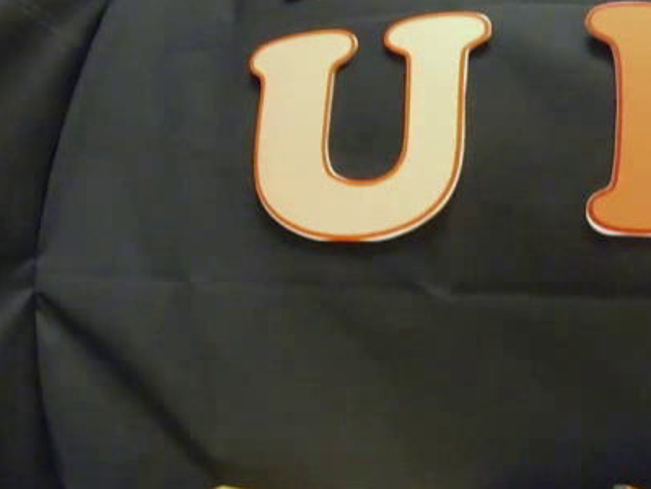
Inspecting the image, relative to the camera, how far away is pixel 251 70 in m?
0.694

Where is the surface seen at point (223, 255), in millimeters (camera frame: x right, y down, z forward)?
(-136, 14, 684)

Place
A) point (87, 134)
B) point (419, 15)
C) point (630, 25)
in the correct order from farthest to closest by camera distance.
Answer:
1. point (87, 134)
2. point (419, 15)
3. point (630, 25)

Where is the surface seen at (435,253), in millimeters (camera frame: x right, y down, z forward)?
(126, 11, 590)

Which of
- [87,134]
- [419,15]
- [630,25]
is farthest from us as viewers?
[87,134]

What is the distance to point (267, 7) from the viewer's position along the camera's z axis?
0.699 m

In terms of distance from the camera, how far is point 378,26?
63.6 cm

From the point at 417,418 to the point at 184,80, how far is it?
0.615 m

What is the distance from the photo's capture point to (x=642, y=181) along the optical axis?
0.485 m

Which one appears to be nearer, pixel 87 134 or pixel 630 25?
pixel 630 25

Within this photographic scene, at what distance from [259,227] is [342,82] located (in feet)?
0.768

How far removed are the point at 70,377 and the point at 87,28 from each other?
61.1 cm

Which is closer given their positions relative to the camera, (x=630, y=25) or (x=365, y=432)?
(x=630, y=25)

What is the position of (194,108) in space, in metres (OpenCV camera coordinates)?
(-0.196, -0.216, 0.710)

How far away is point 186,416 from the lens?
0.696m

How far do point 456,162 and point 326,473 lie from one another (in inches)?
19.28

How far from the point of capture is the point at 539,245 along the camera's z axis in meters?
0.538

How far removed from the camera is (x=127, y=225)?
0.710m

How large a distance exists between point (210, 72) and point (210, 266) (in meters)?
0.310

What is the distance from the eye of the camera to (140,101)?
0.728 metres

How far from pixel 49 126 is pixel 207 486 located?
651 mm

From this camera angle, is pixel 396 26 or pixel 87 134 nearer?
pixel 396 26

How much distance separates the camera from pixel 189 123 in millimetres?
709
